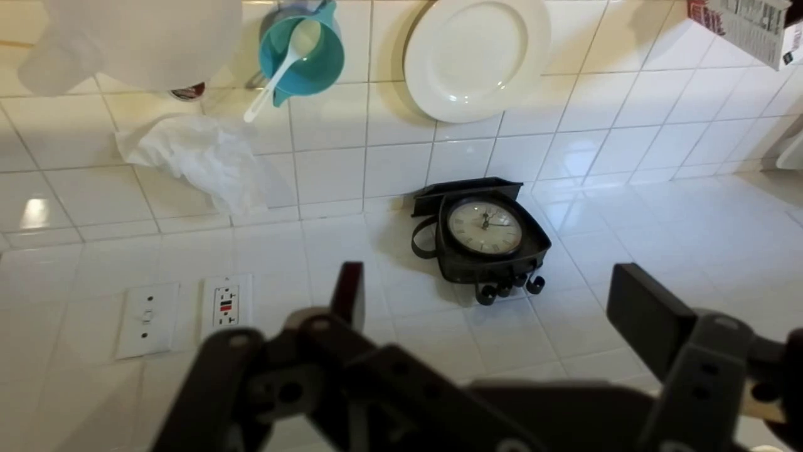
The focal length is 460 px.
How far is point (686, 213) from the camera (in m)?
0.897
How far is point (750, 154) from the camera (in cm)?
97.2
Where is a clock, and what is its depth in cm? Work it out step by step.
Location: (492, 240)
Opposite edges: (413, 250), (545, 233)
Size in pixels = sqrt((545 - 413)^2 + (250 - 233)^2) = 133 px
Actual size: about 21.7 cm
Distance from the camera = focal length * actual size / size in pixels = 460 * 21.7 / 133 = 75.1 cm
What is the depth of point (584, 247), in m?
0.805
